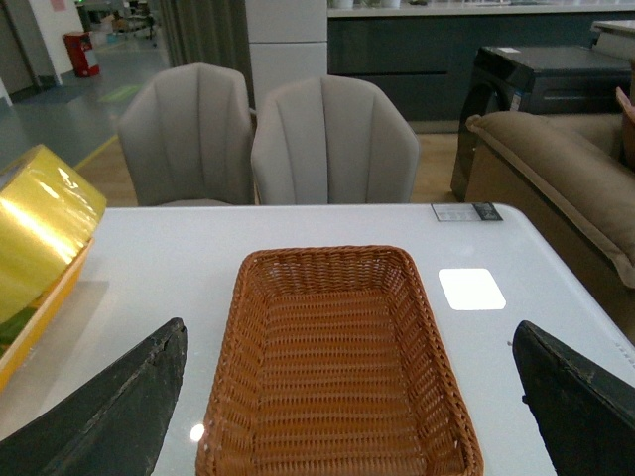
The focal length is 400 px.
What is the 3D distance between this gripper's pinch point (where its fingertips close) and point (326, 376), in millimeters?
389

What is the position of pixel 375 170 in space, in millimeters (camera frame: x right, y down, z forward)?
(155, -195, 1062)

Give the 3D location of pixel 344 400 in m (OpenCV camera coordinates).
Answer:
(0.030, 0.176, 0.441)

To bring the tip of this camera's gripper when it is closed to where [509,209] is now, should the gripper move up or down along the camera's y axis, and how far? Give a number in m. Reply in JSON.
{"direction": "up", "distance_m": 0.094}

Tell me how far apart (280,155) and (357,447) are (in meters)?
0.775

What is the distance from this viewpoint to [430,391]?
41.1cm

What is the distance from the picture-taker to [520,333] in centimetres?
9.6

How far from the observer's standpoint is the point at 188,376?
18.85 inches

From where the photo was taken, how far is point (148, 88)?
124.8 cm

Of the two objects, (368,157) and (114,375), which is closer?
(114,375)

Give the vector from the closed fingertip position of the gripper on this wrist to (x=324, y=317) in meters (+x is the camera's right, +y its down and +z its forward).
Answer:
(0.002, 0.081, 0.442)

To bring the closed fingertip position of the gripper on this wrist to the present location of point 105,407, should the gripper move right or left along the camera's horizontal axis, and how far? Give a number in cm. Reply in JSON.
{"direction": "left", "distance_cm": 4.5}

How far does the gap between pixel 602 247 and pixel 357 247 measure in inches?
27.07

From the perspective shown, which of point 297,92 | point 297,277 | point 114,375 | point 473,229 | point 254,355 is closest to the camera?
point 114,375

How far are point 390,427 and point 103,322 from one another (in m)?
0.425

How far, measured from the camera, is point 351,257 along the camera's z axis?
574 mm

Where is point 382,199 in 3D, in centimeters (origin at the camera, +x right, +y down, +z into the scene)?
(17.7, -11.7, 108.0)

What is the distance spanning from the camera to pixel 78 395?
71 mm

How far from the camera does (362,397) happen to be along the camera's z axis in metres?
0.443

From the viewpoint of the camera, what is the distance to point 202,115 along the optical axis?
48.96 inches

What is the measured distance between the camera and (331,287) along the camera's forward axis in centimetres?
58.6

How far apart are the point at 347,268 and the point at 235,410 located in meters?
0.258

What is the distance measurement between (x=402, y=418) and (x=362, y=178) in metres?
0.761

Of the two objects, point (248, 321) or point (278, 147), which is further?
point (278, 147)

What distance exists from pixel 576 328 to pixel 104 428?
65.4 centimetres

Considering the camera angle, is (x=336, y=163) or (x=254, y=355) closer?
(x=254, y=355)

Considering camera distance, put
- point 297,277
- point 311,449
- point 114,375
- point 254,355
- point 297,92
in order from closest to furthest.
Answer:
point 114,375
point 311,449
point 254,355
point 297,277
point 297,92
